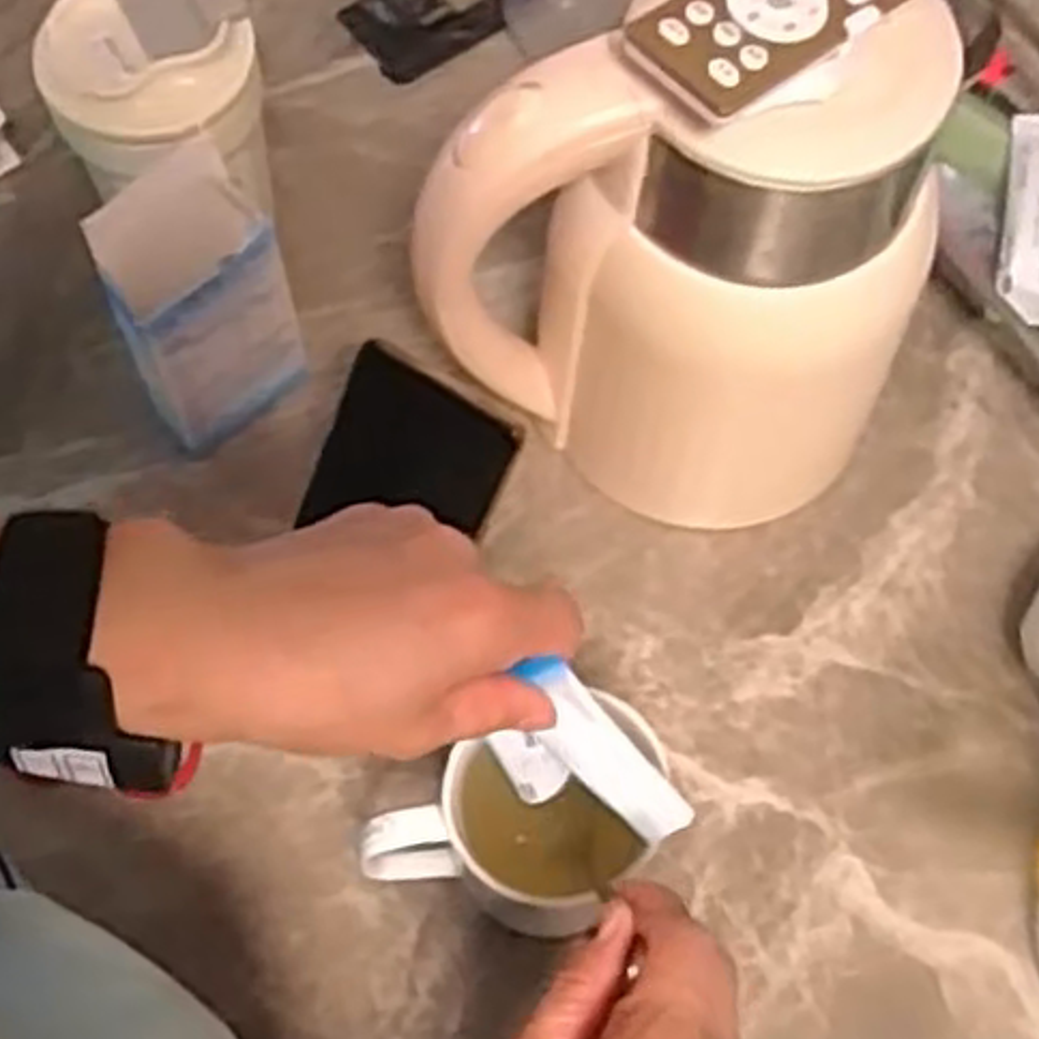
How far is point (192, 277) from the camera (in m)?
0.582
